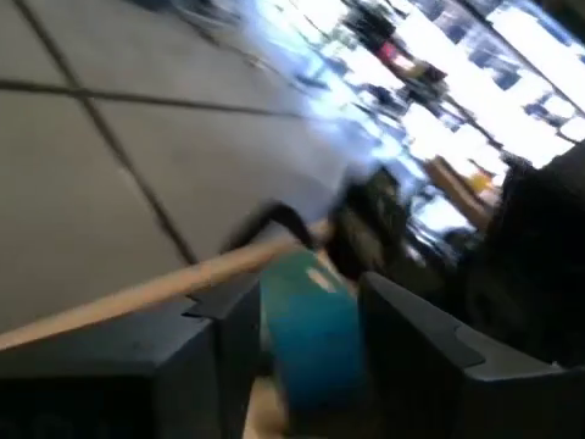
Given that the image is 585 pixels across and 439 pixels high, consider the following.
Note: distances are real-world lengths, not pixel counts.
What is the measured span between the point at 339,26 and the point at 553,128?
2452 mm

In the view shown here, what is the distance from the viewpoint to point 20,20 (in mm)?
1918

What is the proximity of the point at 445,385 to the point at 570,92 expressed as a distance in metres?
4.521

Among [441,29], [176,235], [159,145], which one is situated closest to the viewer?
[176,235]

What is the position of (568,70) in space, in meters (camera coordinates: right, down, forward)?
(2.473, -1.340, 3.649)

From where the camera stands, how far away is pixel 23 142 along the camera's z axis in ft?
4.765

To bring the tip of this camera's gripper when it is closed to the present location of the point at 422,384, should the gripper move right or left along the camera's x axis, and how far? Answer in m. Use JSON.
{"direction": "right", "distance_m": 0.018}

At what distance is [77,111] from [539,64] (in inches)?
154.56

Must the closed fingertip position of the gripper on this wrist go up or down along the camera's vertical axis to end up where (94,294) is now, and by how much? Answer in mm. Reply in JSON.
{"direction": "down", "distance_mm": 225}

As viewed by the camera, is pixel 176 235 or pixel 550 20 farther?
pixel 550 20

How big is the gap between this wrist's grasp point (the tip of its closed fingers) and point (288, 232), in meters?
0.484

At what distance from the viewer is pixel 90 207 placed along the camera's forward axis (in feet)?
4.821

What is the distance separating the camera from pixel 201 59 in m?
3.101

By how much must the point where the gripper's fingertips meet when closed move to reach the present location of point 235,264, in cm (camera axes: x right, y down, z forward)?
(-7.6, 3.5, 37.8)

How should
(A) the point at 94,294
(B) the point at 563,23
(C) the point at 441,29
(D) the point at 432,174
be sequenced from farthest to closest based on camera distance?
(C) the point at 441,29, (B) the point at 563,23, (D) the point at 432,174, (A) the point at 94,294

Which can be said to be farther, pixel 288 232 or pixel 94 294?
pixel 94 294

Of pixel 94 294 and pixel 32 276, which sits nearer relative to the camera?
pixel 32 276

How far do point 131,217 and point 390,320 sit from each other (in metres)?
1.639

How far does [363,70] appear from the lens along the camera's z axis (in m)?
4.480

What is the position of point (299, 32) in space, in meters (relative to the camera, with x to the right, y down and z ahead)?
(0.076, -2.270, 4.808)

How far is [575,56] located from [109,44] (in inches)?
152.00

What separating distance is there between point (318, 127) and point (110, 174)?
2.496m

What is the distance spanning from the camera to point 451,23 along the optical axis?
3.994m

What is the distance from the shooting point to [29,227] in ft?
4.099

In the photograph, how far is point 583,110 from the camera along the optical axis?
142.91 inches

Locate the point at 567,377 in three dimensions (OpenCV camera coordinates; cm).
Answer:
(2.8, 1.6, 4.0)

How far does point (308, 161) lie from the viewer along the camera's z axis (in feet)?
10.392
